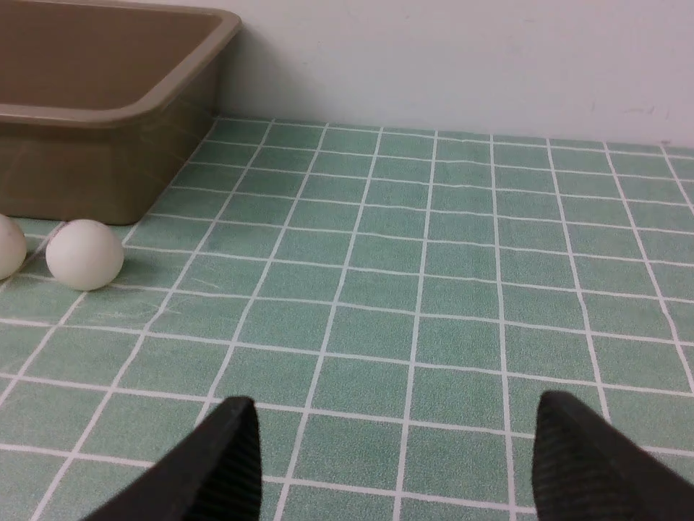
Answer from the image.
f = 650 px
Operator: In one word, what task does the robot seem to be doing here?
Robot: Picking
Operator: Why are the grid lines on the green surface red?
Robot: The grid lines on the green surface are white, not red.
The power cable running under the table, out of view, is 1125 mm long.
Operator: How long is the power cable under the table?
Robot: 1125 mm
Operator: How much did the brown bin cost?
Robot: Can't tell from the photo.
Operator: Find the difference in distance from the camera, the spot at pixel (337, 93) versus the box at (45, 119). Use millimetres. A rough figure will do. Say it as you would aloud.
Robot: two hundred nine millimetres
